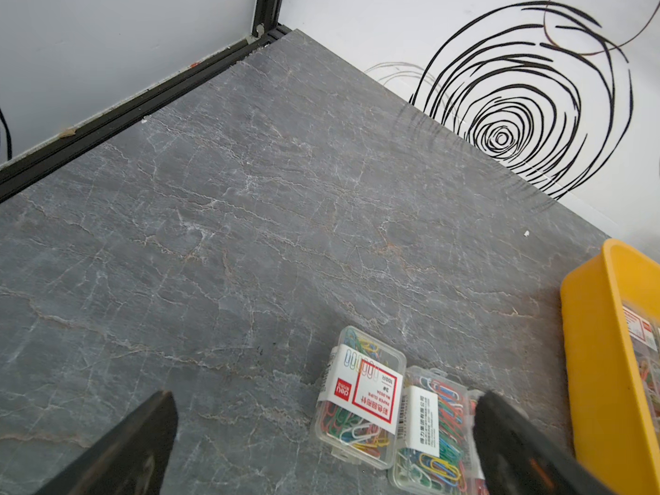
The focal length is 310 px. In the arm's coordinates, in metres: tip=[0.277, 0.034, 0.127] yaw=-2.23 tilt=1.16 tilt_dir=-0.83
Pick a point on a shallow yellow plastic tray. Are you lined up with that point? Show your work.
Shallow yellow plastic tray: pixel (615, 441)
Where the gripper would land, going straight down: (248, 441)
Error right in the picture ≈ 0.257 m
Error up in the picture ≈ 0.004 m
Picture right, in the arm's axes = (cos(yaw), sin(yaw)) = (cos(-2.23), sin(-2.23)) = (-0.612, -0.790)
Picture up, in the arm's axes = (-sin(yaw), cos(yaw)) = (0.790, -0.612)
Move = error right · picture right + error up · picture up = 0.257 · (-0.612, -0.790) + 0.004 · (0.790, -0.612) = (-0.154, -0.205) m
Target = tip + move = (0.277, 0.034) + (-0.154, -0.205) = (0.123, -0.171) m
Length of the move = √((-0.154)² + (-0.205)²) = 0.256 m
Lined up (within 0.02 m)? 0.256 ≥ 0.02, so no
